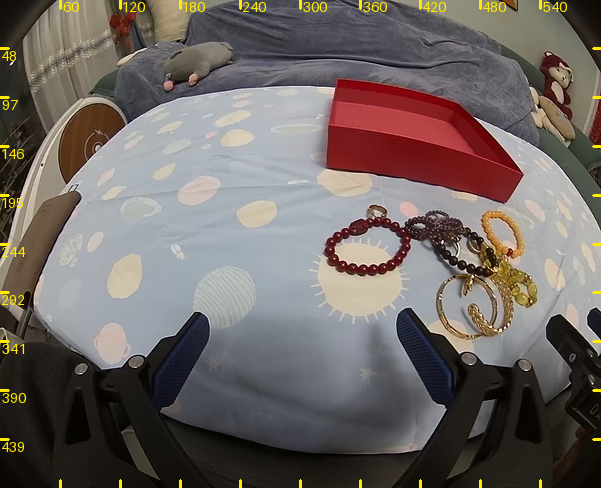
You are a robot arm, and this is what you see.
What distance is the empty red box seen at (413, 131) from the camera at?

11.9 in.

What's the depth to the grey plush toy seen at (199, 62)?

29.1 in.

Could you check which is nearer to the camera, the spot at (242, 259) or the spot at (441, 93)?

The spot at (242, 259).

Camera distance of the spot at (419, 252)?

6.6 in.

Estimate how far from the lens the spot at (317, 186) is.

8.6 in.

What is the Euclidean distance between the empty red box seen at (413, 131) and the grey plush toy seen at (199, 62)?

40.0 in.

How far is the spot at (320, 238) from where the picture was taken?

7.1 in.

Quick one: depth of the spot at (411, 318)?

3.8 in.

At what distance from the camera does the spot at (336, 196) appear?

8.1 in.

